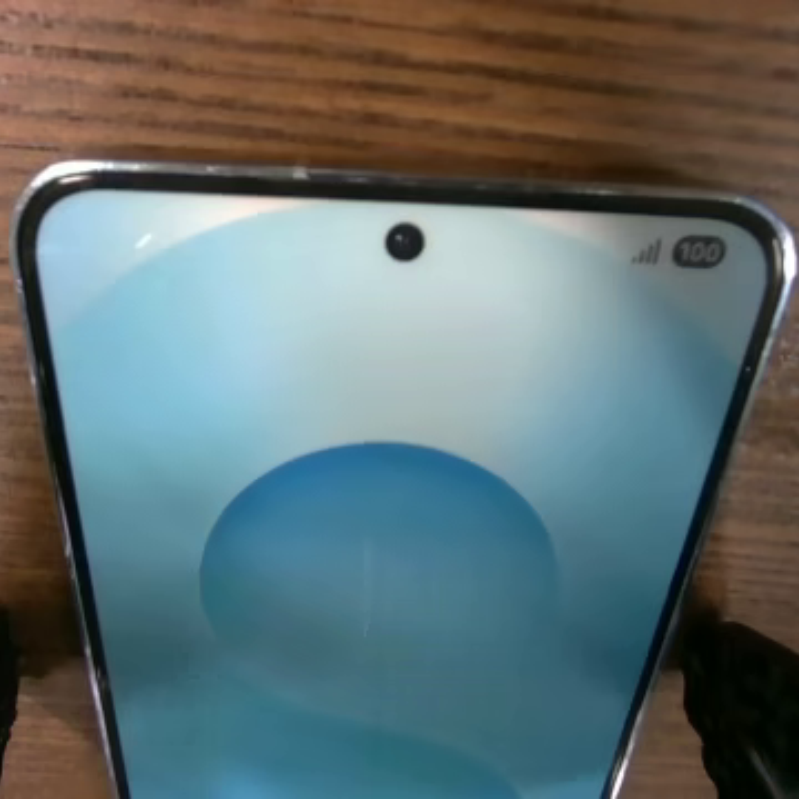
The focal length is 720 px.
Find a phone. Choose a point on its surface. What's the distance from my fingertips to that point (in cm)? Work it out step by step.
Where the fingertips would meet: at (357, 657), depth: about 9.5 cm
Phone: at (396, 378), depth: about 7.0 cm
Ahead = object depth - fingertip depth = 7.0 - 9.5 = -2.5 cm
Right of the fingertips: about 0.4 cm
Down from the fingertips: about -3.6 cm
Distance = sqrt(ahead^2 + right^2 + down^2) = sqrt((-2.5)^2 + 0.4^2 + (-3.6)^2) = 4.4 cm
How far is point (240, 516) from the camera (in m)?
0.078
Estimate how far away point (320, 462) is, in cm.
7.5
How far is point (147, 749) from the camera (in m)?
0.097
